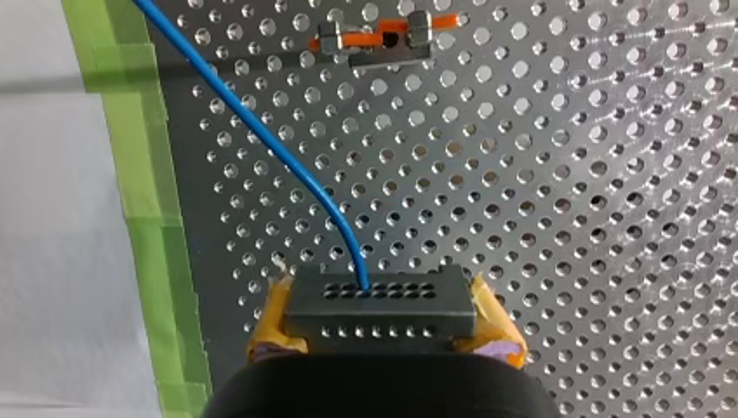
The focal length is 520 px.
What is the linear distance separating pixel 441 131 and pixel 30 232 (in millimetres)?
297

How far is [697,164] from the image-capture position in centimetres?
29.6

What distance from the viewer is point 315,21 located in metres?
0.30

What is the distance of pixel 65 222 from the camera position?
36.5 cm

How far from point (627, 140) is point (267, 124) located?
210mm

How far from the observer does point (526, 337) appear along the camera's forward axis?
341mm

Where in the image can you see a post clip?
[375, 35]

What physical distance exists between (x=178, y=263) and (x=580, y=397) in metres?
0.28

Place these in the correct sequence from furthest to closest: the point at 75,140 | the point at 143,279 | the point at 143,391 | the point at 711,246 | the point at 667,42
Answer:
1. the point at 143,391
2. the point at 143,279
3. the point at 75,140
4. the point at 711,246
5. the point at 667,42

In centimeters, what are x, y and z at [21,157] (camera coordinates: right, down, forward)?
(-23.5, -4.4, 35.4)

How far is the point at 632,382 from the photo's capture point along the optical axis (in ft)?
1.13

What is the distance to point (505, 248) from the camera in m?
0.33

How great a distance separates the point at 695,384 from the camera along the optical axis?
1.101 ft

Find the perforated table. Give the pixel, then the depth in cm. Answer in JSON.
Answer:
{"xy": [540, 175], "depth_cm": 30.8}

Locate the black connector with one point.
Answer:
(380, 307)

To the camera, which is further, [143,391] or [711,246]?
[143,391]

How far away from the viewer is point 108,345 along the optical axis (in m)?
0.39

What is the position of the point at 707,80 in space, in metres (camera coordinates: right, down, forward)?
(0.181, -0.077, 0.283)

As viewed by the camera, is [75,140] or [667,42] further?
[75,140]

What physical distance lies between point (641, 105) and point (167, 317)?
13.05 inches

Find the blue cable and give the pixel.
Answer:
(268, 141)
